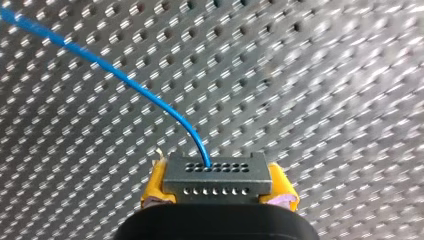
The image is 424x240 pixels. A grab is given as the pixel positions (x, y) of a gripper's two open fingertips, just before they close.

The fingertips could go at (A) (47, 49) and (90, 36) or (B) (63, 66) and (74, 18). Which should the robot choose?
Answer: B

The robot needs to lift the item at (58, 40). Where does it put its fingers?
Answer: [[62, 56], [63, 23]]

